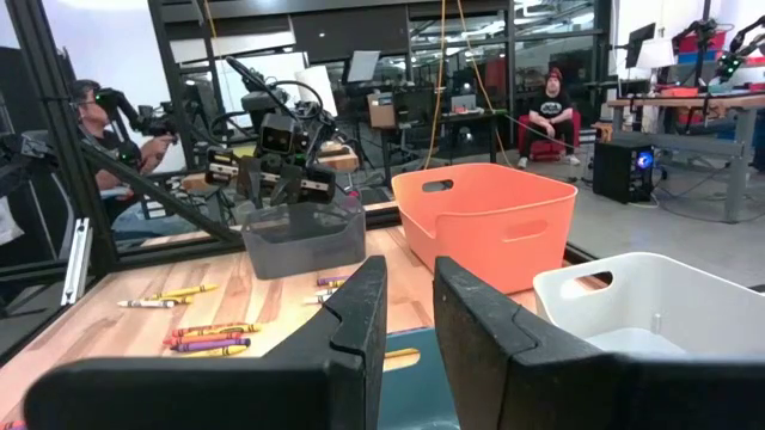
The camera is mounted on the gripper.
How far must I push the gripper forward so the fingertips line up with the purple crayon at column 216, row 344? 260 mm.
How far ahead along the tool axis is the white bin at column 671, row 309 from the TCP? 208 mm.
For alignment with the white bin at column 671, row 309, what lateral step should the arm take? 259 mm to the right.
How far should I advance the hand so its fingertips are level with the teal bin at column 415, row 395? 133 mm.
I want to point straight at the teal bin at column 415, row 395. In my camera view, up or down? Down.
In the eye-in-hand camera, how far vertically is the white bin at column 671, row 309 from the gripper's approach line? 153 mm down.
hmm, the purple crayon at column 216, row 344... left of my hand or right? Left.
